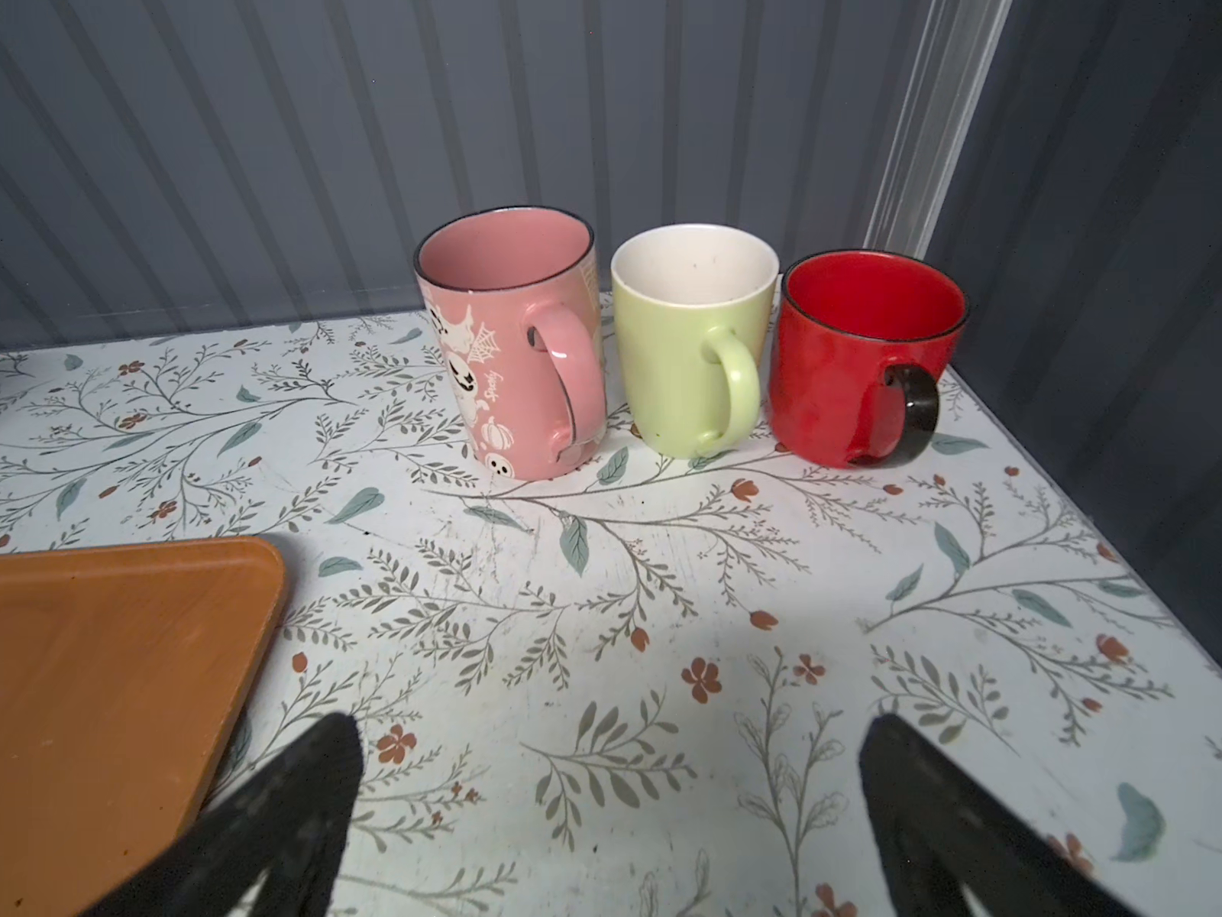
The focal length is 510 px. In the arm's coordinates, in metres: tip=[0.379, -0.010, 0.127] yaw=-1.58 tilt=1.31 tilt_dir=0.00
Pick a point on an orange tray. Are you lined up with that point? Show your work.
Orange tray: at (82, 660)
Spot straight below the gripper: (621, 886)
Error right in the image ≈ -0.246 m
Error up in the image ≈ 0.079 m
Image right, in the arm's axes = (cos(yaw), sin(yaw)) = (cos(-1.58), sin(-1.58)) = (-0.009, -1.000)
Image up, in the arm's axes = (-sin(yaw), cos(yaw)) = (1.000, -0.009)
Move = error right * image right + error up * image up = -0.246 * (-0.009, -1.000) + 0.079 * (1.000, -0.009) = (0.081, 0.245) m
New position = tip + move = (0.379, -0.010) + (0.081, 0.245) = (0.460, 0.235) m
Distance to move = sqrt(0.081^2 + 0.245^2) = 0.258 m
Lined up (within 0.02 m)? 0.258 >= 0.02, so no
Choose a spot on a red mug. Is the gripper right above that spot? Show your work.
Red mug: at (891, 354)
Spot straight below the gripper: (621, 886)
Error right in the image ≈ 0.129 m
Error up in the image ≈ 0.162 m
Image right, in the arm's axes = (cos(yaw), sin(yaw)) = (cos(-1.58), sin(-1.58)) = (-0.009, -1.000)
Image up, in the arm's axes = (-sin(yaw), cos(yaw)) = (1.000, -0.009)
Move = error right * image right + error up * image up = 0.129 * (-0.009, -1.000) + 0.162 * (1.000, -0.009) = (0.161, -0.130) m
New position = tip + move = (0.379, -0.010) + (0.161, -0.130) = (0.540, -0.140) m
Distance to move = sqrt(0.161^2 + (-0.130)^2) = 0.207 m
Lined up (within 0.02 m)? 0.207 >= 0.02, so no
